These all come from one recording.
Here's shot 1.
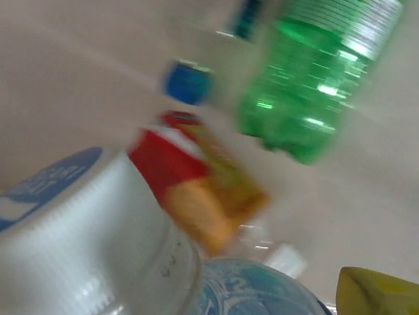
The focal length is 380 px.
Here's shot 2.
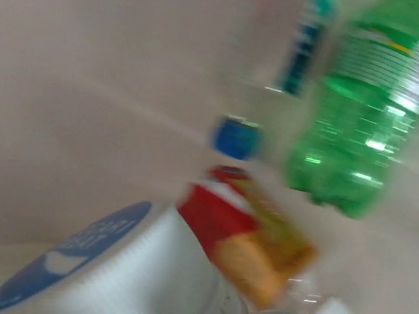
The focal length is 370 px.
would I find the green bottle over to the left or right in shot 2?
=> Right.
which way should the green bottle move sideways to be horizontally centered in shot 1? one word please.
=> Left.
